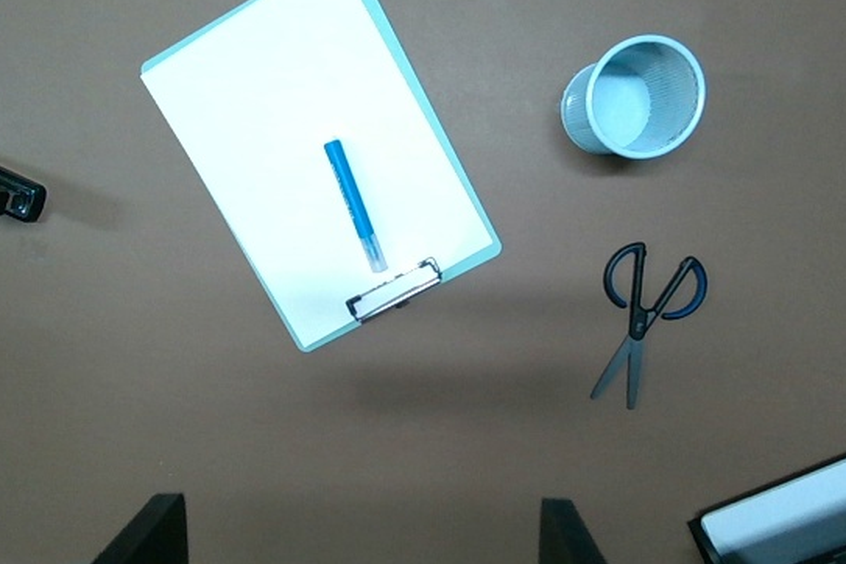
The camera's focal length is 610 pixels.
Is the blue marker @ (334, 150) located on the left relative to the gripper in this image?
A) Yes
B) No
A
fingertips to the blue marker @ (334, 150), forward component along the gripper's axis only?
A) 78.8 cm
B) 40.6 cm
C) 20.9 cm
B
